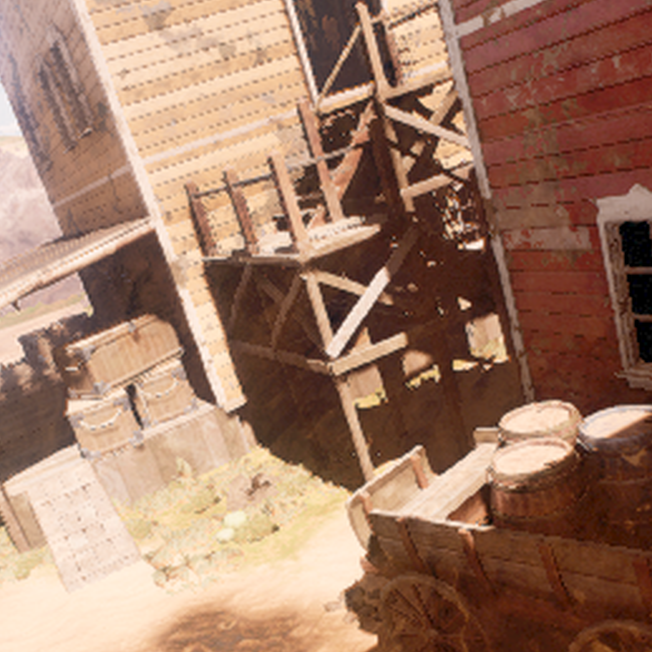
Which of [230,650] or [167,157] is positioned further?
[167,157]

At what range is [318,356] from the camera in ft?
46.6

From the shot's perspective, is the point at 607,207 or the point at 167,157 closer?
the point at 607,207

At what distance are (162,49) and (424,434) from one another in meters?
7.00

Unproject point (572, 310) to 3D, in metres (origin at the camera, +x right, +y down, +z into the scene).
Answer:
(2.35, -0.08, 7.97)

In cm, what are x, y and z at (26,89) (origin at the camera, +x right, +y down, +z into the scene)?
(-661, -502, 1839)

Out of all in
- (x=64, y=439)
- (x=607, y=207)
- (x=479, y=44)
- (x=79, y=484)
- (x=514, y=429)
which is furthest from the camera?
(x=64, y=439)

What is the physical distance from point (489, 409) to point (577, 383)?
4317 mm

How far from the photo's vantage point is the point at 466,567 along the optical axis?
19.8 feet

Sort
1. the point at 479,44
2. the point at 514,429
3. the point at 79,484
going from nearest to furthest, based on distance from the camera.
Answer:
the point at 514,429, the point at 479,44, the point at 79,484

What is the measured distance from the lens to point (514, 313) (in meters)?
8.75

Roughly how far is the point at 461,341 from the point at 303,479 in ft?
16.0

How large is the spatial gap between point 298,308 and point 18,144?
183 ft

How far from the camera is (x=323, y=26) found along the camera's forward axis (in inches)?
881

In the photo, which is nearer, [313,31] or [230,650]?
[230,650]

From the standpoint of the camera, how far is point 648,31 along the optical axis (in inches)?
249

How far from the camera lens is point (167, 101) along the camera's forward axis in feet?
42.1

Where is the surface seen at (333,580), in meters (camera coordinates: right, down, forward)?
(0.08, 2.91, 8.79)

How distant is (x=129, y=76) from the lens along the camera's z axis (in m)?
12.6

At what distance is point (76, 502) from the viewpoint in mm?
11884

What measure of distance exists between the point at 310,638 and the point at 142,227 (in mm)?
7273

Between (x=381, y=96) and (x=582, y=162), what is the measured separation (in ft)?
17.4

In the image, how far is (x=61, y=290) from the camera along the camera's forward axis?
5163cm
